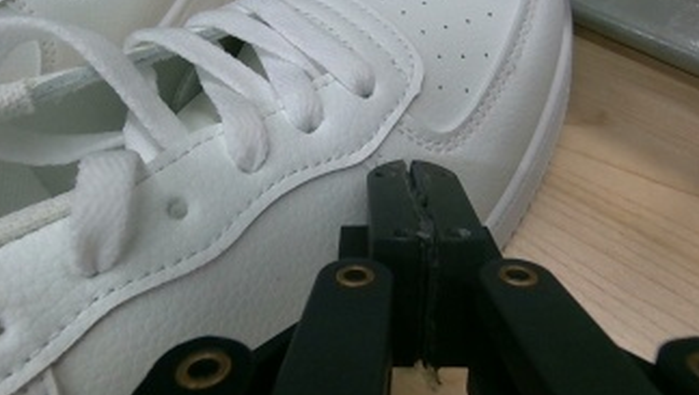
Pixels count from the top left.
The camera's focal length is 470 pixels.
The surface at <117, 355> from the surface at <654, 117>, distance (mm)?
175 millimetres
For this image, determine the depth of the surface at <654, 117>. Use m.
0.16 metres
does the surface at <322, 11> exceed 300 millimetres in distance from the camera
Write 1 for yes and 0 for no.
0
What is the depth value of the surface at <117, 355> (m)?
0.08 metres
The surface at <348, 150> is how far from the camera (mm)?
102 millimetres
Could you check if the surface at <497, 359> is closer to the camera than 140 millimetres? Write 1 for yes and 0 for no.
1
